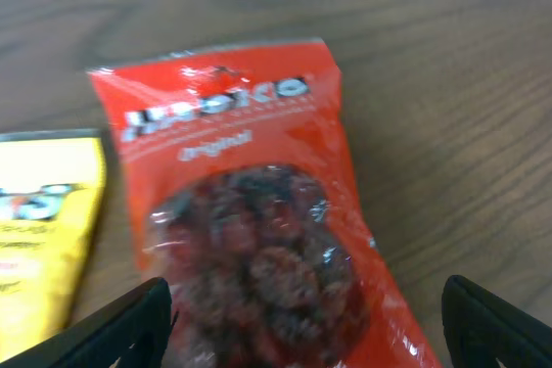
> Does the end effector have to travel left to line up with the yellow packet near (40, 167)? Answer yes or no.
yes
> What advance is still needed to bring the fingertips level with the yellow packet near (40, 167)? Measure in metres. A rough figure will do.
About 0.07 metres.
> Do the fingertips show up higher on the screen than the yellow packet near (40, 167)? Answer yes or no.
No.
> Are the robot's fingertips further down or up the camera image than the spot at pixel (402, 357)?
Up.
